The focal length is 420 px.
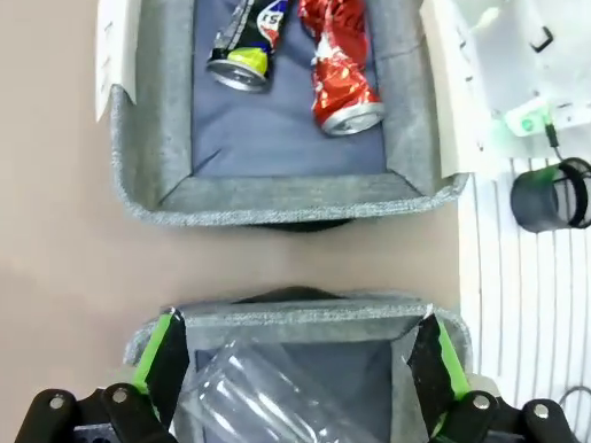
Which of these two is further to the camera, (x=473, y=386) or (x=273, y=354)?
(x=273, y=354)

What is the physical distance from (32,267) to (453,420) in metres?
0.344

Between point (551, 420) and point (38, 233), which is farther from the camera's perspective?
point (38, 233)

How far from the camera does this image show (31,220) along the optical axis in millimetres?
309

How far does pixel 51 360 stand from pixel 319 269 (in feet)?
0.817

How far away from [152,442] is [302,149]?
0.284 m

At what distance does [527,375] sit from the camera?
41.1 cm

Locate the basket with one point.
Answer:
(281,199)

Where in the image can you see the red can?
(341,54)

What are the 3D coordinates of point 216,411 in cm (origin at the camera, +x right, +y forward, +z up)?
(-6.4, 32.0, -16.0)

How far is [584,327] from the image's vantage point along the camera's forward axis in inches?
16.27

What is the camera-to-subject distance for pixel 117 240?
0.322 m

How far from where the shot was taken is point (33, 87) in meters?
0.315

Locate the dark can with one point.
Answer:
(253,25)

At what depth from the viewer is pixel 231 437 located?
321 mm

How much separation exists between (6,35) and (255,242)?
0.323 metres

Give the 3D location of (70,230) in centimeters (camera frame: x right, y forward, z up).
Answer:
(-18.9, 31.5, -0.7)

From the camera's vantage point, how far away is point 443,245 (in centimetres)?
36.1

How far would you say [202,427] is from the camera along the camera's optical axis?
31.8 centimetres

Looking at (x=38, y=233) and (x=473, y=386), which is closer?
(x=473, y=386)
